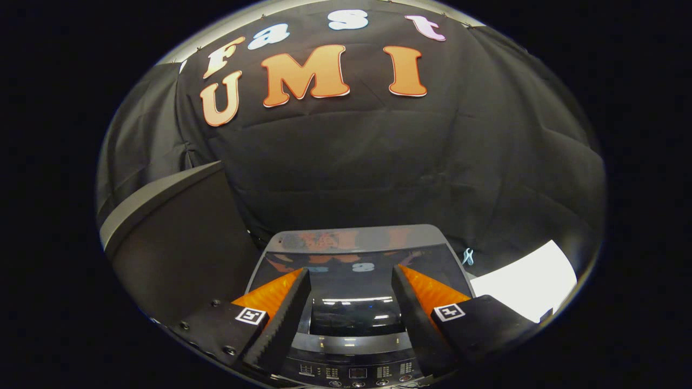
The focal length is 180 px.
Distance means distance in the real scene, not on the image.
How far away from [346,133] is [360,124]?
71mm

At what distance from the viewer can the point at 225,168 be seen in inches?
32.94

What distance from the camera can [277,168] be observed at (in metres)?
0.784

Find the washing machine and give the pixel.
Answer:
[354, 240]

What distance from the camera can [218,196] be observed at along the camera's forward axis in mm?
227

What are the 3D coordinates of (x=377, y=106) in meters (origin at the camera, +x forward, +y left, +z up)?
(0.591, -0.104, 0.428)

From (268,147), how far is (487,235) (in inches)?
53.11

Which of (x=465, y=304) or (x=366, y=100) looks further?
(x=366, y=100)

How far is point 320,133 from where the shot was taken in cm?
67.1

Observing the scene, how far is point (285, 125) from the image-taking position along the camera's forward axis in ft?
2.168

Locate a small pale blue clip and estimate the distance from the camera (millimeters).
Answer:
(468, 256), 936 millimeters

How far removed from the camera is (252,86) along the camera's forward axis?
546 millimetres

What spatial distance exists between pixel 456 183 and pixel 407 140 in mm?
349

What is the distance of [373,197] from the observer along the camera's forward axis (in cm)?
81.5

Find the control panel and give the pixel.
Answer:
(354,371)

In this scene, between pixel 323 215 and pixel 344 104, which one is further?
pixel 323 215

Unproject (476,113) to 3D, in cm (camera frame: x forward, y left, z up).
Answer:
(54.8, -56.9, 46.1)

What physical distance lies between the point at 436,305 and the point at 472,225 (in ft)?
3.310

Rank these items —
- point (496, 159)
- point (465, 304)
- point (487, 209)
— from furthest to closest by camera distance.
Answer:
1. point (487, 209)
2. point (496, 159)
3. point (465, 304)

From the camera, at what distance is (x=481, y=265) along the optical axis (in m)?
0.993
